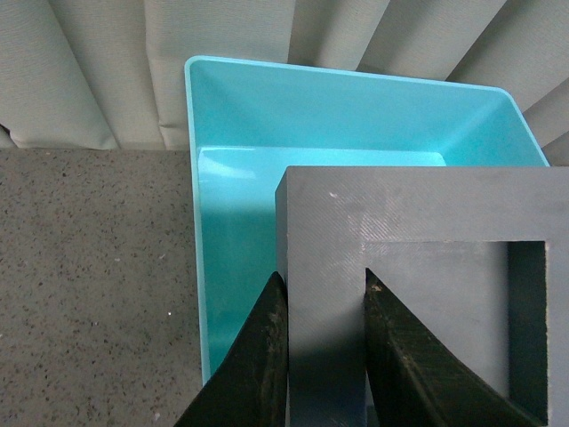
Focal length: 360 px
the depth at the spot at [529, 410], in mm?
Roughly 104mm from the viewpoint.

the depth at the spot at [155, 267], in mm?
Roughly 289mm from the viewpoint.

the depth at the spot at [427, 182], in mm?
Roughly 92mm from the viewpoint.

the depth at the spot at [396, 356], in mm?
Roughly 71mm from the viewpoint.

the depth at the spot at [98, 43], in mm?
Roughly 245mm from the viewpoint.

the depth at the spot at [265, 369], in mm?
Roughly 65mm from the viewpoint.

